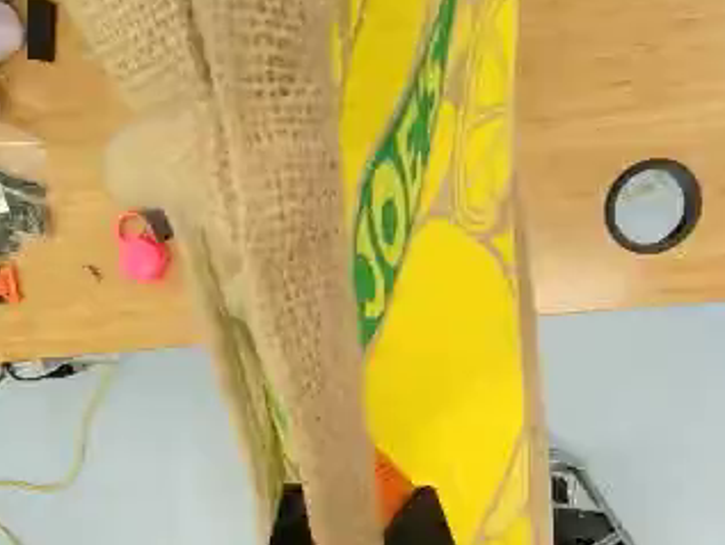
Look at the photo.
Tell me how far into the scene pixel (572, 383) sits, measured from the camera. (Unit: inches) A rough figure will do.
51
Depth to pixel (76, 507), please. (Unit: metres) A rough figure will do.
1.50
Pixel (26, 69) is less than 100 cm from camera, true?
Yes.
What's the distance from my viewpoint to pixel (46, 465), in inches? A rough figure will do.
59
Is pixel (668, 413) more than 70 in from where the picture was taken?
No.
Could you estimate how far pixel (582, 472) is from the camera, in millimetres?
1273
